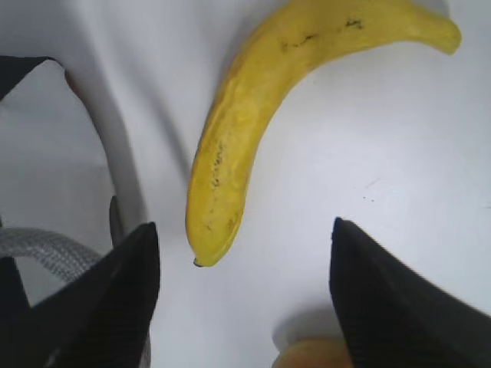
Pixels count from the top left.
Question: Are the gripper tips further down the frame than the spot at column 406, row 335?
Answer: no

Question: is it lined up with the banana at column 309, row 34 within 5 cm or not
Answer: no

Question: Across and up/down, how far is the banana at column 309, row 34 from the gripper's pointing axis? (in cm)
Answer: right 3.2 cm / up 5.8 cm

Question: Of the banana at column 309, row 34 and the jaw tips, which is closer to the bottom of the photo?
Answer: the jaw tips

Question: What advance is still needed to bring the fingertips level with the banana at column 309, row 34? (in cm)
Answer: 8.3 cm

